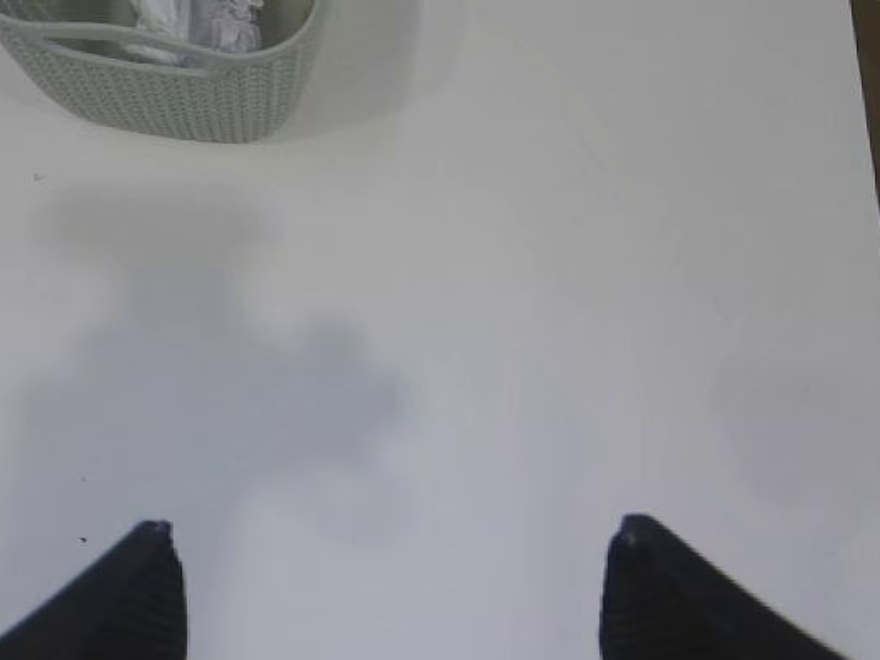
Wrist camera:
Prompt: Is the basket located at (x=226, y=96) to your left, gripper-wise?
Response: Yep.

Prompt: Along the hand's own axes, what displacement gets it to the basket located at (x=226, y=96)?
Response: Left 6.8 cm / up 3.3 cm / forward 28.8 cm.

